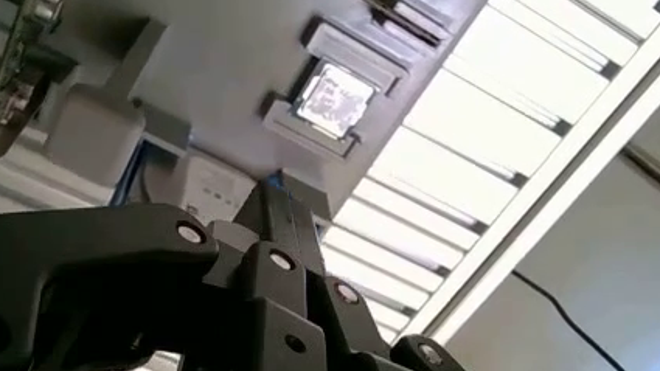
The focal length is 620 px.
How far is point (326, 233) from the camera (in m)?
0.402
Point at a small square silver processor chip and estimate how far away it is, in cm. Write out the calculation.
Position in the image: (336, 98)
Opposite edges: (306, 85), (362, 115)
Apparent size = √((362 - 306)² + (115 - 85)²) = 64 px
Real size ≈ 3.6 cm
Depth = focal length · real size / apparent size = 620 · 3.6 / 64 = 34.9 cm
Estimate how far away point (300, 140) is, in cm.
35.2
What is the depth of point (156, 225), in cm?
10.7
